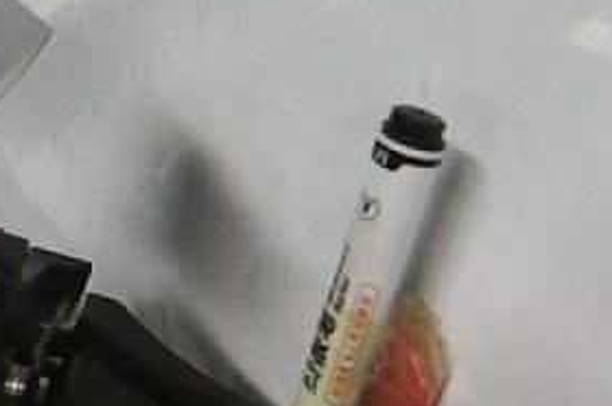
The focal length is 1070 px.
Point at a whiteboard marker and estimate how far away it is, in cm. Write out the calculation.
Position in the image: (392, 204)
Endpoints: (330, 281), (393, 301)
Size in pixels = √((393 - 330)² + (301 - 281)²) = 66 px
Actual size ≈ 1.5 cm
Distance = focal length · actual size / size in pixels = 1070 · 1.5 / 66 = 24.3 cm
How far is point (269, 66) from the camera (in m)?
0.318
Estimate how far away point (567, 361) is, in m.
0.242
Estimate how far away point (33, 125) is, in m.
0.429
